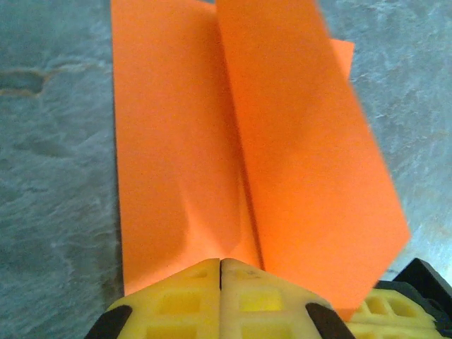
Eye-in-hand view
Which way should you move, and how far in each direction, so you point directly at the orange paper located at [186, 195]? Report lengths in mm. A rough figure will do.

left by 12 millimeters; up by 28 millimeters

